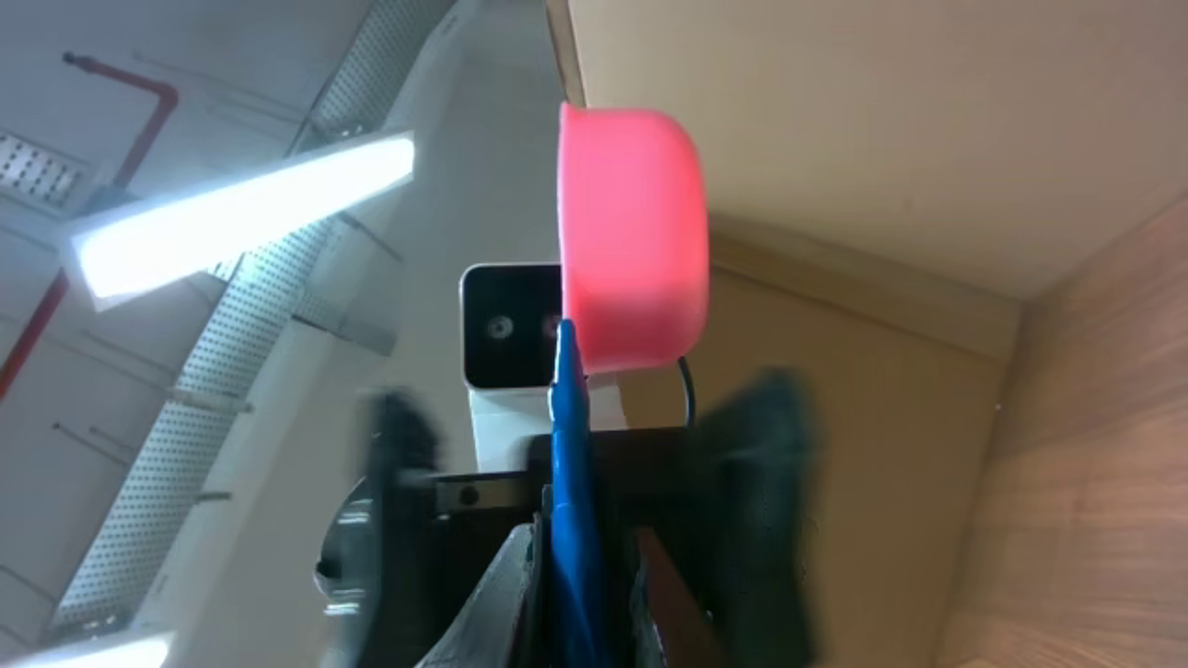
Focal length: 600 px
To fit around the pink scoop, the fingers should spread three centimetres.
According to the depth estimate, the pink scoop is fourteen centimetres from the camera.
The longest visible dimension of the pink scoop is six centimetres.
